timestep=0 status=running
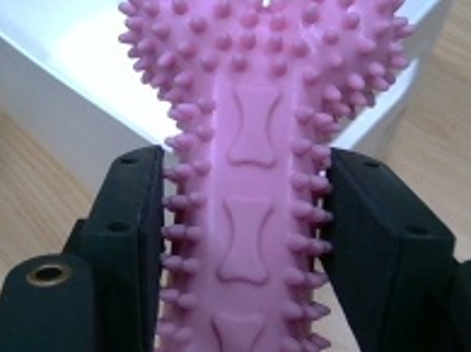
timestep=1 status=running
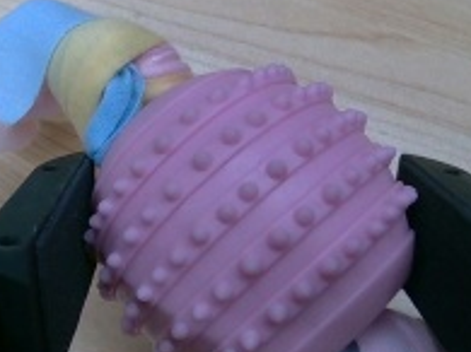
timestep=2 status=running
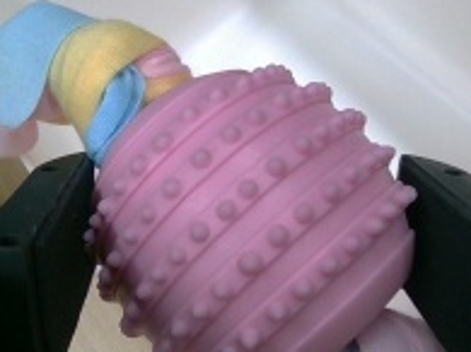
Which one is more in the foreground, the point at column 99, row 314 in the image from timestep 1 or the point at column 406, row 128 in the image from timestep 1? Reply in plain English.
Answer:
The point at column 99, row 314 in the image from timestep 1, by the look of it.
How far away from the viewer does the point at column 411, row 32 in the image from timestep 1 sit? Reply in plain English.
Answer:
Close to 17 centimetres.
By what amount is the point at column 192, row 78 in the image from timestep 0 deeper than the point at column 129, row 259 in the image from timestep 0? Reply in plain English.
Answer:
About 3 centimetres.
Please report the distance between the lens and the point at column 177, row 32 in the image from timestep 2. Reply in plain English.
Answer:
Approximately 30 centimetres.
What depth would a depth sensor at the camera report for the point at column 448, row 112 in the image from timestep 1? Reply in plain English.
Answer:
About 16 centimetres.
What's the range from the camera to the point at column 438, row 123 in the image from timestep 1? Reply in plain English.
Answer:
The camera is 16 centimetres from the point at column 438, row 123 in the image from timestep 1.
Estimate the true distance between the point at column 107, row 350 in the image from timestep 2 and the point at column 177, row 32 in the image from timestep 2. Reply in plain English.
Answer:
roughly 18 centimetres
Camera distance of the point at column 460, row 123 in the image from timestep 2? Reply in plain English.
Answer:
Depth: 28 centimetres.
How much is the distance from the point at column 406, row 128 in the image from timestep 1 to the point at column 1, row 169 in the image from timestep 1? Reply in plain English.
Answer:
~12 centimetres
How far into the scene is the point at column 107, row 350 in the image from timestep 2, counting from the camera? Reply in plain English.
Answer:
The point at column 107, row 350 in the image from timestep 2 sits about 26 centimetres away.
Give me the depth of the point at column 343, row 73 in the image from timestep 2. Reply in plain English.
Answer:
Roughly 30 centimetres.
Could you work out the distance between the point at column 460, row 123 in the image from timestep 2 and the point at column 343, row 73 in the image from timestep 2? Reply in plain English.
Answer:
I'd say 7 centimetres.
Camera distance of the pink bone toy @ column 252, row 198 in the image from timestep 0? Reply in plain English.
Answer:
Estimated at 9 centimetres.
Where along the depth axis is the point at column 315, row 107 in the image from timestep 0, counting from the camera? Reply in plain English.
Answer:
It's about 10 centimetres away.
